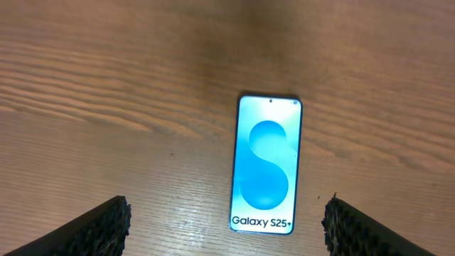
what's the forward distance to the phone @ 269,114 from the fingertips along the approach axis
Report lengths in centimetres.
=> About 17.9 cm.
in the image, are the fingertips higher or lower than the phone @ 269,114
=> Lower.
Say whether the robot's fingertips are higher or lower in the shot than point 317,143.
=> Lower.
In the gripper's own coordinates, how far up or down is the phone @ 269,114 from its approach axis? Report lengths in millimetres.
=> 33 mm down.
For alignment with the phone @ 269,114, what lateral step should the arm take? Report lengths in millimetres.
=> 47 mm to the right.
